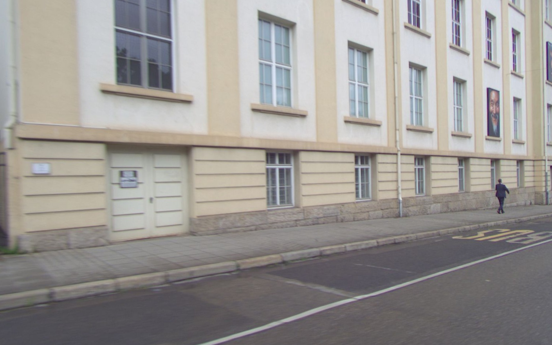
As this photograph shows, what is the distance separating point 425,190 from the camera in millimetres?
19576

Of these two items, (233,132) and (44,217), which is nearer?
(44,217)

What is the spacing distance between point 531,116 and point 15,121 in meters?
32.3

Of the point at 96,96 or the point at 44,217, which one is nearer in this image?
the point at 44,217

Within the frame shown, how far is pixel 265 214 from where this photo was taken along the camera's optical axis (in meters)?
12.5

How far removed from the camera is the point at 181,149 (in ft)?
37.2

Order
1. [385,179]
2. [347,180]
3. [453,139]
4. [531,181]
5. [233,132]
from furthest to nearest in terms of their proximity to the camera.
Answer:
[531,181]
[453,139]
[385,179]
[347,180]
[233,132]

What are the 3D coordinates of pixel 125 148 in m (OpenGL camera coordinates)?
(-3.93, 0.61, -10.35)

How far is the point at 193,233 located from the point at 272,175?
3.80 meters

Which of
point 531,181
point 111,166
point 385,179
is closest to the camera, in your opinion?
point 111,166

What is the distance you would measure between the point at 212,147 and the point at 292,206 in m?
3.85

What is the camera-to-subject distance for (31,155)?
28.5ft

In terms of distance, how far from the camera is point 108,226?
1000cm

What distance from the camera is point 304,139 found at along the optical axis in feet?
45.9

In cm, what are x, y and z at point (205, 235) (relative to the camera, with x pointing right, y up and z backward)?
(-199, -172, -1109)

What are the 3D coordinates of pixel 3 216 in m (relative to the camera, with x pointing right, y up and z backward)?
(-5.97, -0.94, -8.74)

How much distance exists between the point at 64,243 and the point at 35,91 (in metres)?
3.30

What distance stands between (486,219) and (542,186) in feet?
56.1

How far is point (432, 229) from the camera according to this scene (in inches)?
498

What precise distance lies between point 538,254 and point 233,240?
23.6 feet

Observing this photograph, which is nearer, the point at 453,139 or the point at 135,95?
the point at 135,95

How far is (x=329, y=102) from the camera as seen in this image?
14.7 m

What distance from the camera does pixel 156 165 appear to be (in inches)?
426
